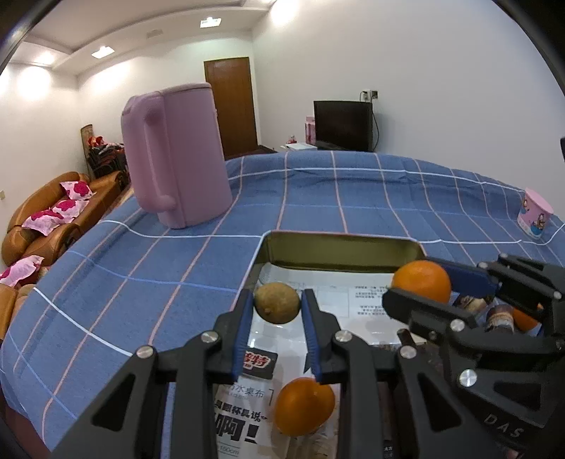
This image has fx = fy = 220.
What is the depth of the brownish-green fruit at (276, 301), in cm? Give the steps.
True span: about 2.4 cm
Opposite edges: (275, 282), (278, 324)
Span in pixels = sqrt((278 - 275)^2 + (324 - 282)^2) = 42 px
Distance = focal length * true span / span in pixels = 220 * 2.4 / 42 = 12.6 cm
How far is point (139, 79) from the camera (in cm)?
248.6
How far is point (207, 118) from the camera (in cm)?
27.0
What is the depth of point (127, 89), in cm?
248.2
